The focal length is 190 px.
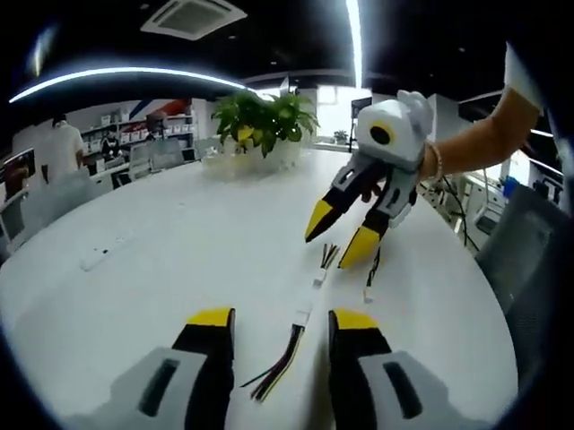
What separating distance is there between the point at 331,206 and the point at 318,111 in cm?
564.6

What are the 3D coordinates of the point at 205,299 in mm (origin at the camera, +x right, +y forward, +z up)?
(-75, 159, -73)

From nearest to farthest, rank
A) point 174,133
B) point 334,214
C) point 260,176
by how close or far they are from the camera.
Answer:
point 334,214
point 260,176
point 174,133

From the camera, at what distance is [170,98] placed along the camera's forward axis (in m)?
4.193

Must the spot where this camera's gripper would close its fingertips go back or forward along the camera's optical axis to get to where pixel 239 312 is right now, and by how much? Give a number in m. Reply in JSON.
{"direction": "forward", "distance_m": 0.026}

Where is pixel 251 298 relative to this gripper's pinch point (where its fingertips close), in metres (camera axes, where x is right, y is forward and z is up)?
(-0.029, 0.042, -0.021)

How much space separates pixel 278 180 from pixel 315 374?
20.60 inches

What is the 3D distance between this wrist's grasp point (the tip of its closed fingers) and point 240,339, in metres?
0.052

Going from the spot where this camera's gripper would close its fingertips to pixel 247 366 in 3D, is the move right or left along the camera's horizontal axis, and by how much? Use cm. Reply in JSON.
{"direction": "left", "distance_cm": 2.4}

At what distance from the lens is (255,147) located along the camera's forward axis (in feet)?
1.847

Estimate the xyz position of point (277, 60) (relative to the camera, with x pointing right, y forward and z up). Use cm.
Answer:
(-17.1, 326.2, 384.9)

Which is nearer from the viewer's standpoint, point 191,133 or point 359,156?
point 359,156

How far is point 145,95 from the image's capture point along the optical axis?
3.379 meters

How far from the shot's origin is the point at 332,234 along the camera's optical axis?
27.7 cm

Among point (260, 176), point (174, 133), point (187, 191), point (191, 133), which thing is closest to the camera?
point (187, 191)

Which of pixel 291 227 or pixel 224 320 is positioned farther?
pixel 291 227

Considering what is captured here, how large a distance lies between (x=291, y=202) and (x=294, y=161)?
11.63 inches

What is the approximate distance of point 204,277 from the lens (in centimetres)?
18.8

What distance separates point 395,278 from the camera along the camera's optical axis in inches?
7.26

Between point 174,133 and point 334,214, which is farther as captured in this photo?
point 174,133

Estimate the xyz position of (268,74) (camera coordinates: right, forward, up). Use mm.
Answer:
(-466, 4215, 4255)

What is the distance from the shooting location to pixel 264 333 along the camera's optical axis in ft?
0.432

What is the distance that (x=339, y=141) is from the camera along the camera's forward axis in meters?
3.742

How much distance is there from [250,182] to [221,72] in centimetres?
518.8

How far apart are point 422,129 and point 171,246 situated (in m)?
0.343

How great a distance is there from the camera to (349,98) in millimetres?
4338
